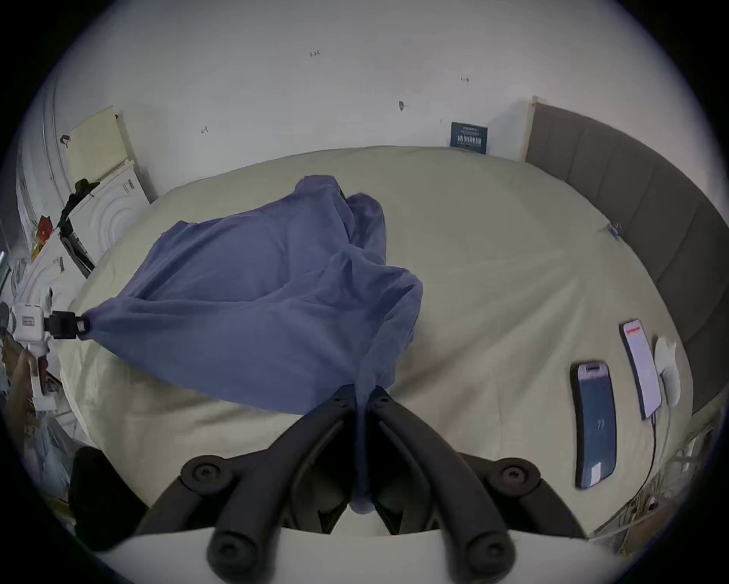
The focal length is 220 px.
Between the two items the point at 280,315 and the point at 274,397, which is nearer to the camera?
the point at 274,397

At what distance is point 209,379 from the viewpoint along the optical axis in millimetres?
166

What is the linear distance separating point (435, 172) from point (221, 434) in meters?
0.66

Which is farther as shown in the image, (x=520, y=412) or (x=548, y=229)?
(x=548, y=229)

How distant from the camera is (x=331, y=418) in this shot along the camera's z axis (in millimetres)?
74

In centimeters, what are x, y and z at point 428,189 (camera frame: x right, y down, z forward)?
(13.7, -22.1, 42.1)

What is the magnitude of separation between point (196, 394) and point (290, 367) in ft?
0.44

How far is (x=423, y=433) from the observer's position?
0.06m

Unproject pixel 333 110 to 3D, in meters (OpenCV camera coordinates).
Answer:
(-0.131, -0.775, 0.701)

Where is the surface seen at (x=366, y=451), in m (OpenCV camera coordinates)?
(0.001, 0.070, 0.078)

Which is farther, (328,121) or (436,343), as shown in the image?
(328,121)

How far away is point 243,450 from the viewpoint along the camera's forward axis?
144mm

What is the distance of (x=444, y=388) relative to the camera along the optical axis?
17.3cm

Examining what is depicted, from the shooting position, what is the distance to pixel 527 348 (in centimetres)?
18.4

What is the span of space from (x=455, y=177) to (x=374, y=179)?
8.24 inches

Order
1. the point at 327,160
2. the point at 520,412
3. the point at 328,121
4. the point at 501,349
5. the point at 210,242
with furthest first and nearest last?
1. the point at 328,121
2. the point at 327,160
3. the point at 210,242
4. the point at 501,349
5. the point at 520,412

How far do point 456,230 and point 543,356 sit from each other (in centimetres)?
22.5

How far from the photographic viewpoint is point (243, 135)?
756 mm

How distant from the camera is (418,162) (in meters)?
0.56

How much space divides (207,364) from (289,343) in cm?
9.8

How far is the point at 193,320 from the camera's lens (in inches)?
7.53

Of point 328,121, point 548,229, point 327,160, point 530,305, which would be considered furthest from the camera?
point 328,121

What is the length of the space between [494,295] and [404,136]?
87.8cm
